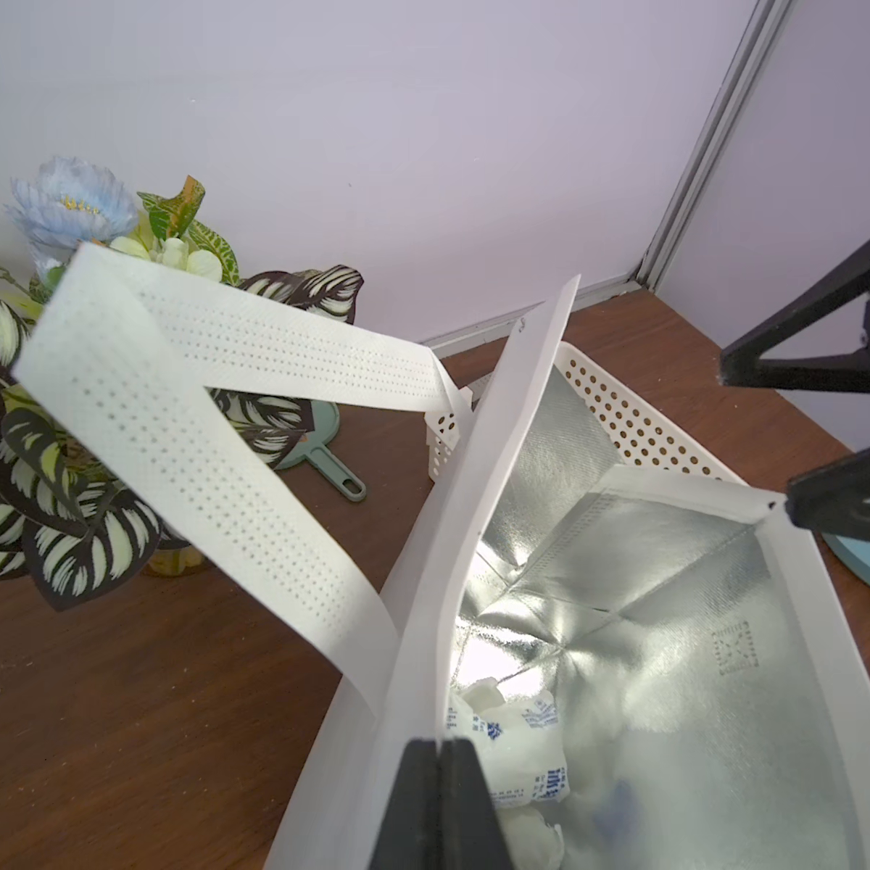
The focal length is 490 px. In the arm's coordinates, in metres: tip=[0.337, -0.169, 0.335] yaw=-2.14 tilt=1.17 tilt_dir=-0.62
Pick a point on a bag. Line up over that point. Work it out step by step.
Bag: pixel (692, 663)
Where the gripper would land: (393, 865)
Offset right in the picture ≈ 0.155 m
Offset up in the picture ≈ 0.074 m
Picture right, in the arm's axes = (cos(yaw), sin(yaw)) = (cos(-2.14), sin(-2.14)) = (-0.539, -0.842)
Picture up, in the arm's axes = (-sin(yaw), cos(yaw)) = (0.842, -0.539)
Move = offset right × picture right + offset up × picture up = 0.155 × (-0.539, -0.842) + 0.074 × (0.842, -0.539) = (-0.021, -0.170) m
Goal = tip + move = (0.337, -0.169) + (-0.021, -0.170) = (0.316, -0.339) m
Length of the move = √((-0.021)² + (-0.170)²) = 0.171 m
Lined up before the move (within 0.02 m)? 0.171 ≥ 0.02, so no
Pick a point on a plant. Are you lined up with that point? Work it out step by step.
Plant: pixel (1, 499)
Where the gripper would land: (393, 865)
Offset right in the picture ≈ -0.176 m
Offset up in the picture ≈ 0.101 m
Picture right, in the arm's axes = (cos(yaw), sin(yaw)) = (cos(-2.14), sin(-2.14)) = (-0.539, -0.842)
Picture up, in the arm's axes = (-sin(yaw), cos(yaw)) = (0.842, -0.539)
Move = offset right × picture right + offset up × picture up = -0.176 × (-0.539, -0.842) + 0.101 × (0.842, -0.539) = (0.180, 0.094) m
Goal = tip + move = (0.337, -0.169) + (0.180, 0.094) = (0.517, -0.075) m
Length of the move = √(0.180² + 0.094²) = 0.203 m
Lined up (within 0.02 m)? 0.203 ≥ 0.02, so no
